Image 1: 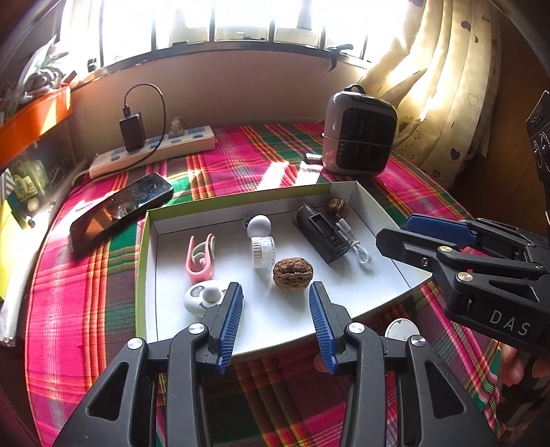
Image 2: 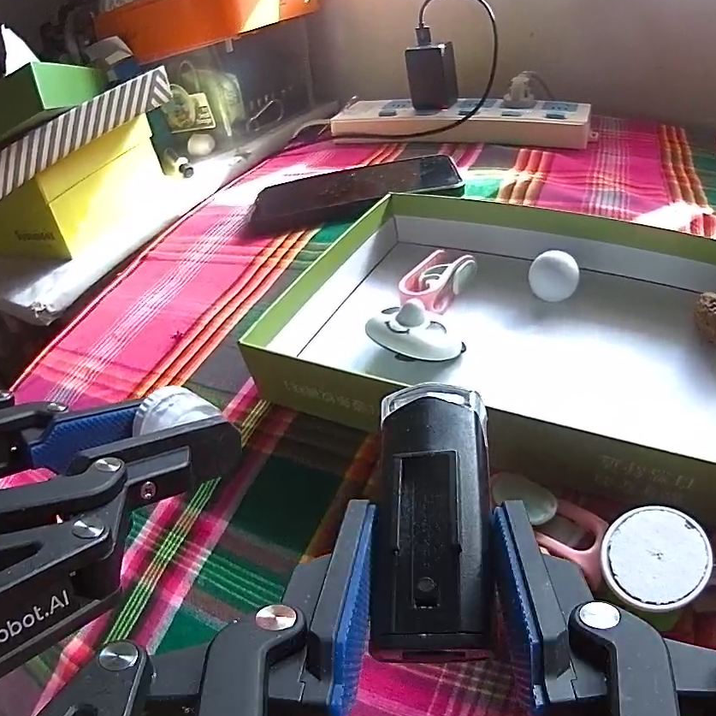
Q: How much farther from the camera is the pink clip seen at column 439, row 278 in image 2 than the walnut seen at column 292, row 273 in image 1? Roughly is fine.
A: 4 in
